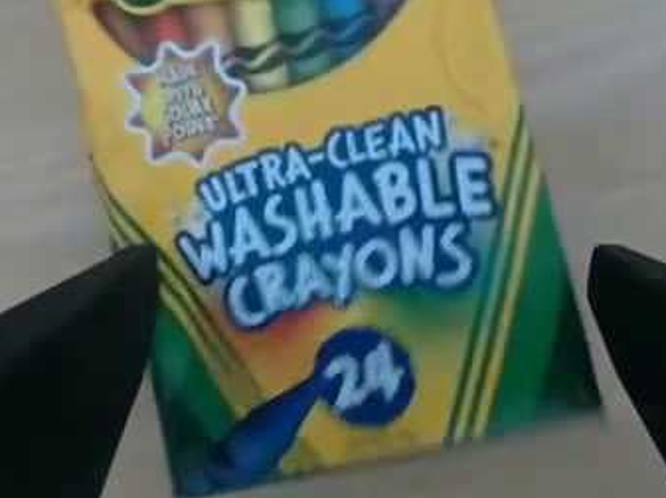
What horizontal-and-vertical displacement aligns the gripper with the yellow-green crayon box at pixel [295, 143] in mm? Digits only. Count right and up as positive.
(-14, 24)
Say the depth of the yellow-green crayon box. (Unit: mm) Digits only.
103
